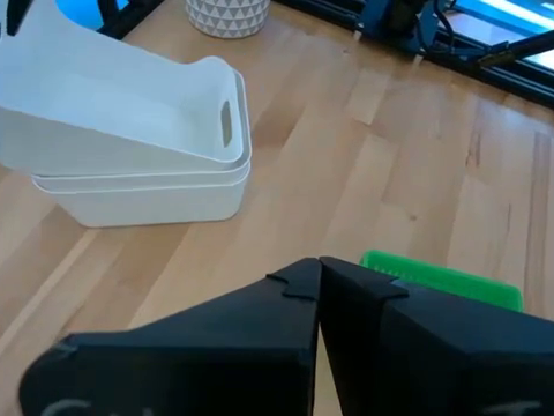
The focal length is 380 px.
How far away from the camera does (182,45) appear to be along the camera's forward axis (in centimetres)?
57.6

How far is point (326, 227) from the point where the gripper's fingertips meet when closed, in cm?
33.7

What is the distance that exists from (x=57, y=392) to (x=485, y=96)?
71.2cm

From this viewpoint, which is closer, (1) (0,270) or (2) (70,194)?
(2) (70,194)

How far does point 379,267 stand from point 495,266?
190 mm

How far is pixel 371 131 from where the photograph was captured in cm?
53.6

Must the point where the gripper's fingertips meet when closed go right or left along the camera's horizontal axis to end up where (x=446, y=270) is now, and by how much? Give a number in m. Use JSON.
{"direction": "right", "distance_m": 0.153}

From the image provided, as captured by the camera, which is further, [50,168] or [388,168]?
[388,168]

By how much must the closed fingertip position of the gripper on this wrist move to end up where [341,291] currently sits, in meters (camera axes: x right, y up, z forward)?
(0.002, 0.002, -0.029)

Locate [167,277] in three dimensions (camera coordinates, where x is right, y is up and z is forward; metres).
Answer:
(-0.112, -0.072, 0.387)

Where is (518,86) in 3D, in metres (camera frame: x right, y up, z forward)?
(0.404, 0.204, 0.614)

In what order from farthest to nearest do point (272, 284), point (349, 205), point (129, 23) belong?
1. point (129, 23)
2. point (349, 205)
3. point (272, 284)

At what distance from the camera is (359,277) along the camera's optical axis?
0.085 metres

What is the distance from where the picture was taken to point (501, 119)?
1.932ft

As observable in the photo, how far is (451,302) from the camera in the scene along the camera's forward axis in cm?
6.5

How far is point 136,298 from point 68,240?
99mm

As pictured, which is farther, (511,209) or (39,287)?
(511,209)

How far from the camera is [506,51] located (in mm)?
580

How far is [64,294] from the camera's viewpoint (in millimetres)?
365

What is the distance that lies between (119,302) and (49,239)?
0.344 feet

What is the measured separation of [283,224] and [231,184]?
106 mm

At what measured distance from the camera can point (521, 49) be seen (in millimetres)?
568

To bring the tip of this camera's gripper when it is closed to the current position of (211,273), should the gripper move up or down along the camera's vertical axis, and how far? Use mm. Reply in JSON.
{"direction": "down", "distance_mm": 49}

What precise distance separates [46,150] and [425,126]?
0.487 m

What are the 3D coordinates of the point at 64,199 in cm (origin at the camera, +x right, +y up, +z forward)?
(-19.0, 0.8, 33.5)

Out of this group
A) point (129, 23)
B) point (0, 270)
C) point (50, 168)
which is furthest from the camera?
point (129, 23)

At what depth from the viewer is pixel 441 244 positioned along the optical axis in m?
0.452
